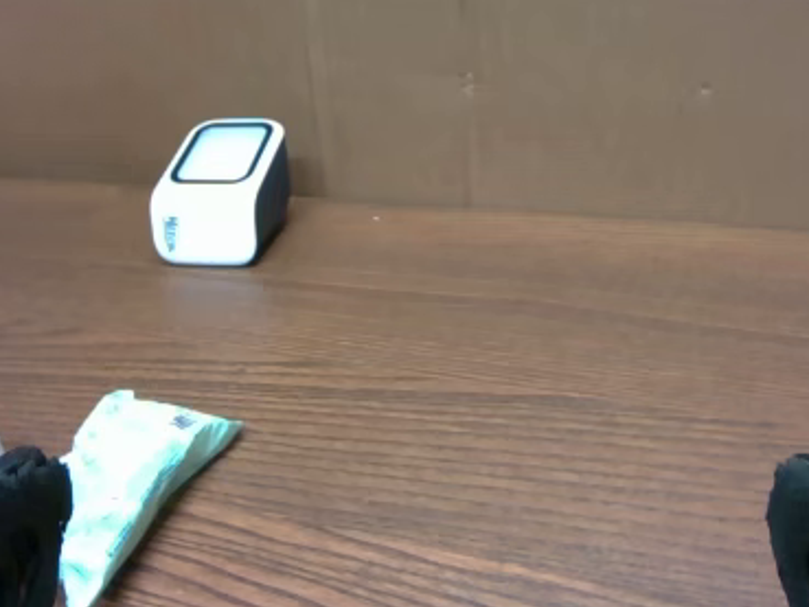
Looking at the image, does the teal packet at (147, 441) sit to the right of the end effector? Write 1 for yes and 0 for no.
0

Need depth of the teal packet at (147, 441) from the camera. In mm, please. Tell me briefly.
The teal packet at (147, 441) sits about 347 mm away.

